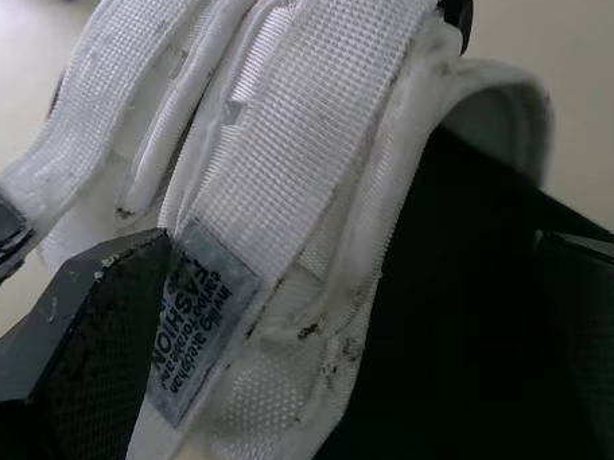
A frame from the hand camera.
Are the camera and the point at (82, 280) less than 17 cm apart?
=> Yep.
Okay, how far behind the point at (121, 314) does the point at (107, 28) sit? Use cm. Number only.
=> 3.8
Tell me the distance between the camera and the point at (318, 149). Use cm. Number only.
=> 8.7
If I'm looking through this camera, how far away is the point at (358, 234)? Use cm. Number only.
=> 8.7
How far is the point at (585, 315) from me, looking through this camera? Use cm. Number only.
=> 8.4
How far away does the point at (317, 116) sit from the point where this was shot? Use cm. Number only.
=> 8.8
